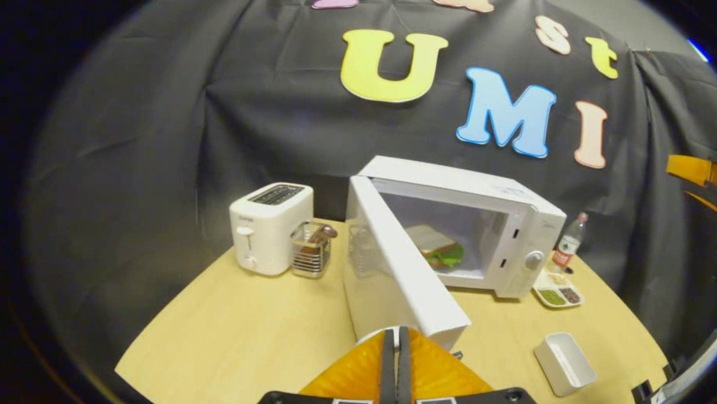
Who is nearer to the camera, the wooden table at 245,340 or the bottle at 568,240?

The wooden table.

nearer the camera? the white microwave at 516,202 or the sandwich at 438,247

The white microwave.

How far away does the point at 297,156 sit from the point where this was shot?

77.9 centimetres.

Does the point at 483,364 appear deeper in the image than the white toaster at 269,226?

No.

